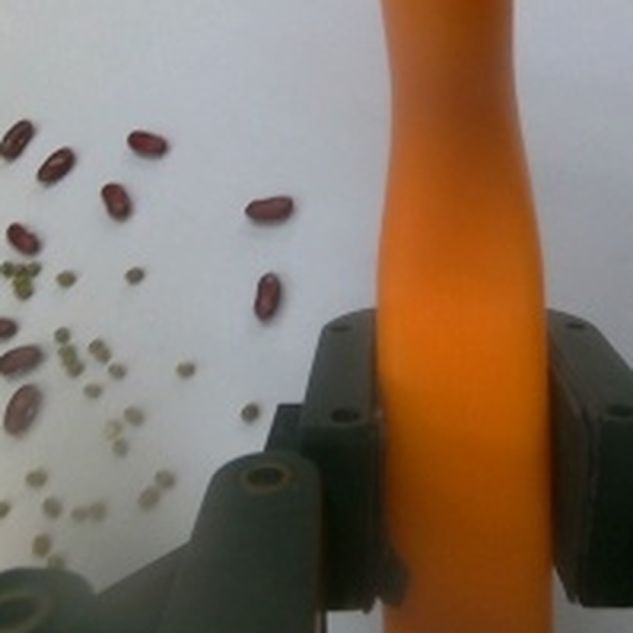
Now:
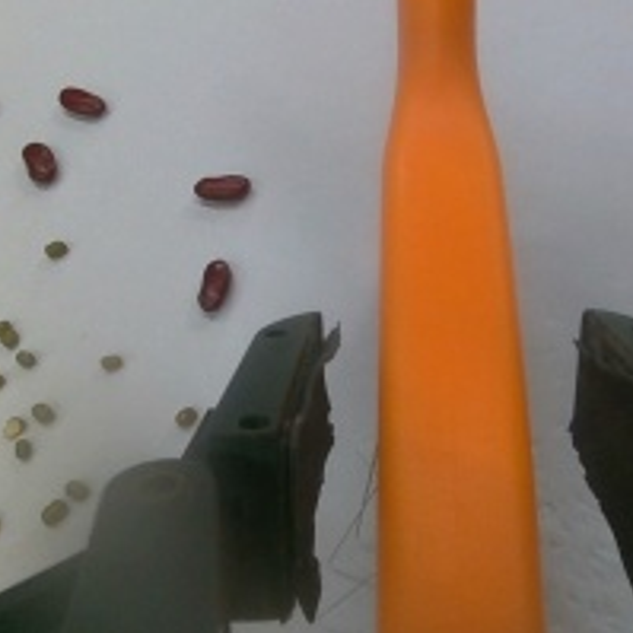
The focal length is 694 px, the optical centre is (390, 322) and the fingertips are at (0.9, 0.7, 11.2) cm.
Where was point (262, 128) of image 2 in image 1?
[303, 150]
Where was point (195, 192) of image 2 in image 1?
[247, 214]
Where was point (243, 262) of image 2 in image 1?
[291, 273]
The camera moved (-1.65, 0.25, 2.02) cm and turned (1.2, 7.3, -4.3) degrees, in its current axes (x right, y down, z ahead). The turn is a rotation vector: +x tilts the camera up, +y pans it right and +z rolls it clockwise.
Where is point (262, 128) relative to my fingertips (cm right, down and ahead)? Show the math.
Match in image 1: (303, 150)
Lens distortion: small
With the camera's turn undone = (303, 150) rotated by (-1.2, -7.3, 4.3) degrees = (225, 152)
Parallax in x = 225 - 262 = -37 px
Pixels from centre = 225 - 390 = -165 px
Depth = (focal length * move right - pixels from centre * move ahead) / parallax = (694 * (-1.65) - (-165) * 2.02) / (-37) = (-1145.1 - (-333.3)) / (-37) = -811.8 / (-37) = 21.9 cm
Right of the camera = (x - centre x) * depth / focal length = (262 - 390) * 21.9 / 694 = -4.0 cm
Down from the camera = (y - centre y) * depth / focal length = (128 - 322) * 21.9 / 694 = -6.1 cm
From the fingertips = (right, down, depth) - fingertips = (-4.0, -6.1, 21.9) - (0.9, 0.7, 11.2) = (-4.9, -6.8, 10.7) cm
Is that point where the fingertips would close? no
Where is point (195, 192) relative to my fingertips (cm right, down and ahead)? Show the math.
Match in image 1: (247, 214)
Lens distortion: small
With the camera's turn undone = (247, 214) rotated by (-1.2, -7.3, 4.3) degrees = (161, 211)
Parallax in x = 161 - 195 = -34 px
Pixels from centre = 161 - 390 = -229 px
Depth = (focal length * move right - pixels from centre * move ahead) / parallax = (694 * (-1.65) - (-229) * 2.02) / (-34) = (-1145.1 - (-462.58)) / (-34) = -682.52 / (-34) = 20.1 cm
Right of the camera = (x - centre x) * depth / focal length = (195 - 390) * 20.1 / 694 = -5.6 cm
Down from the camera = (y - centre y) * depth / focal length = (192 - 322) * 20.1 / 694 = -3.8 cm
From the fingertips = (right, down, depth) - fingertips = (-5.6, -3.8, 20.1) - (0.9, 0.7, 11.2) = (-6.5, -4.5, 8.9) cm
Is that point where the fingertips would close? no
